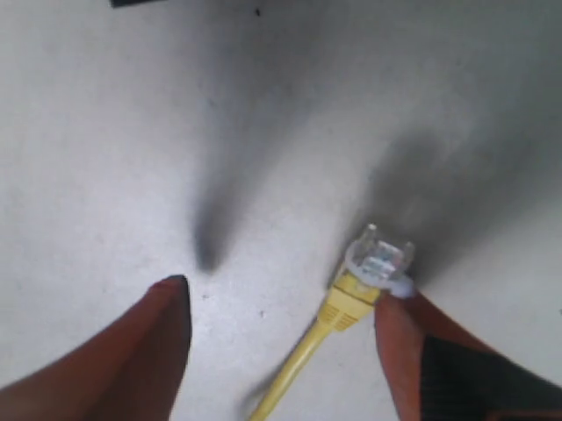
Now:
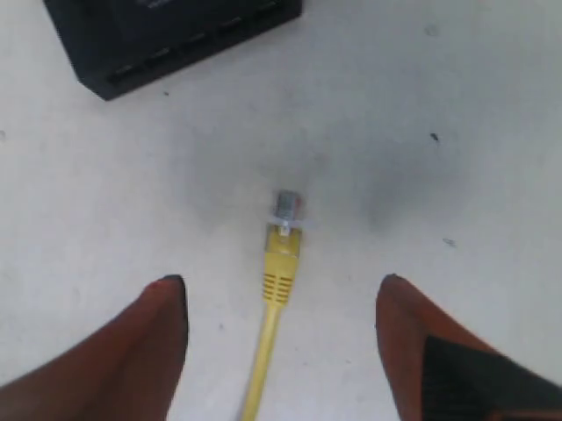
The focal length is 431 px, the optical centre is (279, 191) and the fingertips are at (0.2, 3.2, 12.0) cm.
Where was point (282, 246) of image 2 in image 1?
[358, 292]
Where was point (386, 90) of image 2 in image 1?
out of view
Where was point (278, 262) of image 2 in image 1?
[348, 303]
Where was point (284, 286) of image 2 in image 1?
[346, 320]
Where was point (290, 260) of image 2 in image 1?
[362, 306]
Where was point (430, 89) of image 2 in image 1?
out of view
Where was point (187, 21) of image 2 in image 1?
out of view
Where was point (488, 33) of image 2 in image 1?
out of view
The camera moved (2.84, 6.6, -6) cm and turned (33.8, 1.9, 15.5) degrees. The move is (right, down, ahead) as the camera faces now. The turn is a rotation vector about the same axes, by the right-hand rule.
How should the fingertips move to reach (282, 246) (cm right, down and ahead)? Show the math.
Match in image 1: (358, 292)
Lens distortion: small
Without the rotation = (358, 292) rotated by (-33.8, -1.9, -15.5) degrees = (448, 605)
Shift in y = 605 - 246 = 359 px
Pixels from centre = 605 - 191 = 414 px
Depth = (focal length * move down - pixels from centre * move ahead) / shift = (431 * 6.6 - 414 * (-6)) / 359 = (2844.6 - (-2484)) / 359 = 5328.6 / 359 = 14.8 cm
Right of the camera = (x - centre x) * depth / focal length = (282 - 279) * 14.8 / 431 = 0.1 cm
Down from the camera = (y - centre y) * depth / focal length = (246 - 191) * 14.8 / 431 = 1.9 cm
From the fingertips = (right, down, depth) - fingertips = (0.1, 1.9, 14.8) - (0.2, 3.2, 12.0) = (-0.1, -1.3, 2.8) cm
If I closed now, would that point be between the fingertips? no
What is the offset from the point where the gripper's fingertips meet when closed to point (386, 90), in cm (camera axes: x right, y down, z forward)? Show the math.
Match in image 1: out of view, so can't triangulate
Depth by eye: about 16.4 cm
Right of the camera = (x - centre x) * depth / focal length = (386 - 279) * 16.4 / 431 = 4.1 cm
Down from the camera = (y - centre y) * depth / focal length = (90 - 191) * 16.4 / 431 = -3.8 cm
From the fingertips = (right, down, depth) - fingertips = (4.1, -3.8, 16.4) - (0.2, 3.2, 12.0) = (3.9, -7.0, 4.4) cm
If I closed now, would that point be between the fingertips? no
